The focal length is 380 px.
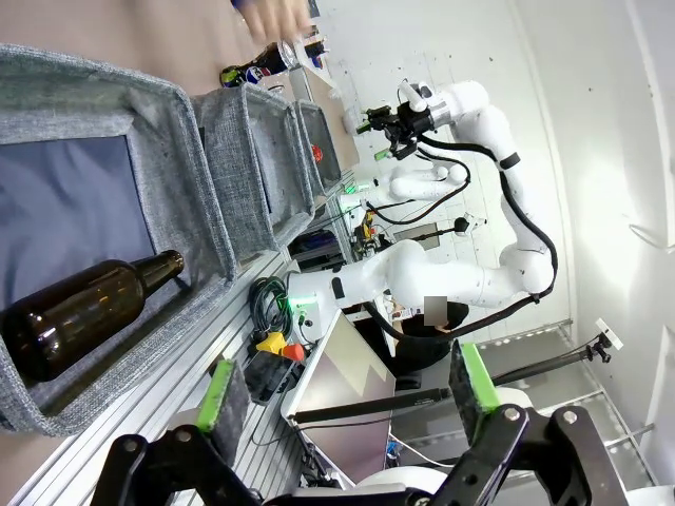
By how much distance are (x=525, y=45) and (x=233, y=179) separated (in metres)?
3.435

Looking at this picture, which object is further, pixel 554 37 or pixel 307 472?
pixel 554 37

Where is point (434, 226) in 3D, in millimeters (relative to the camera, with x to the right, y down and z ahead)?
(650, -221, 2486)

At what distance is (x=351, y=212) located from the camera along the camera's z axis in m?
2.054

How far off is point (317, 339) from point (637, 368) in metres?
2.480

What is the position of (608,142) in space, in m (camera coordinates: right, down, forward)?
(1.830, -0.785, 2.031)

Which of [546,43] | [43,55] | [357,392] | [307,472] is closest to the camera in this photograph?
[43,55]

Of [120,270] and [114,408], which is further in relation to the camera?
[114,408]

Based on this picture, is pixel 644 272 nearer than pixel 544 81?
Yes

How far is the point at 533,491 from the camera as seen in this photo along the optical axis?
85.55 inches

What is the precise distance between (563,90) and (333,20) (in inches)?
81.66

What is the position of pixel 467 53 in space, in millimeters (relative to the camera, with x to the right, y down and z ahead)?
(1150, -1806, 2877)

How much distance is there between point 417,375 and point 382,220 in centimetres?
110.5

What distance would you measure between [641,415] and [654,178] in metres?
1.677

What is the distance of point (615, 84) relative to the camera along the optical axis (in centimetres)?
170.3

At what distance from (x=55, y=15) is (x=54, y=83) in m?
0.130

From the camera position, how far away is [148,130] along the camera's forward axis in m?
0.362

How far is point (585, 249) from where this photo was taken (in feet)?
9.260

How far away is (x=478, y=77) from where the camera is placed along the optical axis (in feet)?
9.617

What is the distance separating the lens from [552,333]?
352.5cm

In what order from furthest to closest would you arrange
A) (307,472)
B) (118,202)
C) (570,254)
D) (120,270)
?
(570,254) > (307,472) > (118,202) > (120,270)

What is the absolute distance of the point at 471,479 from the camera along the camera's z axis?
0.071 m

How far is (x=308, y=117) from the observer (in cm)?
95.8
